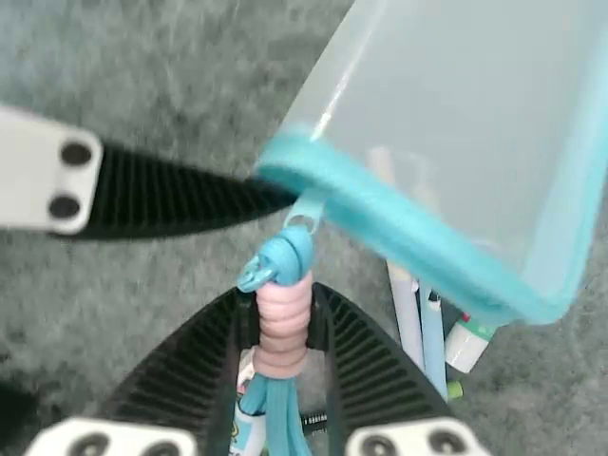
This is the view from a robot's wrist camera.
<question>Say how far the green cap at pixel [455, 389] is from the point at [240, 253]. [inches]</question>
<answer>approximately 5.8 in</answer>
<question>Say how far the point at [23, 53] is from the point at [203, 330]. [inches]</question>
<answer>approximately 7.2 in</answer>
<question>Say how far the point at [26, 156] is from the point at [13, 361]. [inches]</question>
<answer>approximately 8.1 in</answer>
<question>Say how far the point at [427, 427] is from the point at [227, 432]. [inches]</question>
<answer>approximately 1.7 in</answer>
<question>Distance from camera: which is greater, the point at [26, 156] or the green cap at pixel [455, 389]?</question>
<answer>the green cap at pixel [455, 389]</answer>
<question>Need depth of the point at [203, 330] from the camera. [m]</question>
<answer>approximately 0.105 m</answer>
